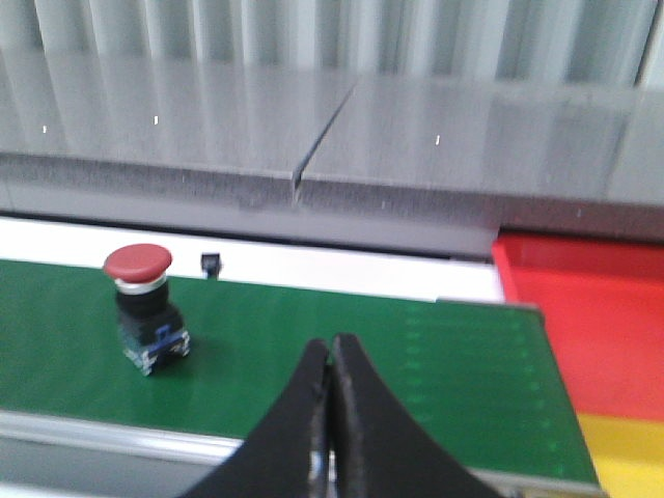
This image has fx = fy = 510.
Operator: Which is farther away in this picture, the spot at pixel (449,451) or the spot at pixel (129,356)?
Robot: the spot at pixel (129,356)
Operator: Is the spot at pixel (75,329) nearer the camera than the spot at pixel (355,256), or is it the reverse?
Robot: the spot at pixel (75,329)
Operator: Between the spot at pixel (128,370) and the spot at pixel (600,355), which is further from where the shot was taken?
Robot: the spot at pixel (600,355)
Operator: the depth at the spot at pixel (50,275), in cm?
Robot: 41.2 cm
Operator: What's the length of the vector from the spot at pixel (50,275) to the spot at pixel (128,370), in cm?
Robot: 14.3 cm
